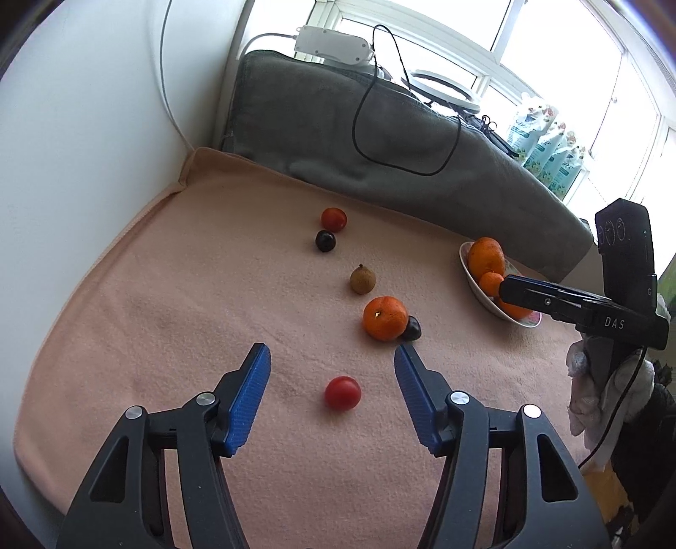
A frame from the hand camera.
Operator: Distance of the dark cherry at 410,328 from the lens? [millimetres] Just the number.
Robot: 235
Operator: The peach blanket at 147,294 nearer to the lens than the spot at 470,91?
Robot: yes
Operator: Can you tell how far the spot at 319,203 is from the camera? [millimetres] Just the number.
Robot: 368
Operator: Assess if the spot at 204,337 is at a larger distance from the camera than the spot at 253,190.
Robot: no
Operator: From the camera's point of view, is the spot at 385,228 more than 500 millimeters away?
Robot: no
Operator: Tell me how far it is between the peach blanket at 147,294 and the dark cherry at 410,328. [millimetres] Just the number.
Robot: 238
Operator: Tell me how far into the scene the spot at 368,134 sits, measured from the camera. [millimetres] Just the number.
Robot: 321
Operator: Estimate how far from the lens the spot at 149,134 is. [millimetres] Just the number.
Robot: 186
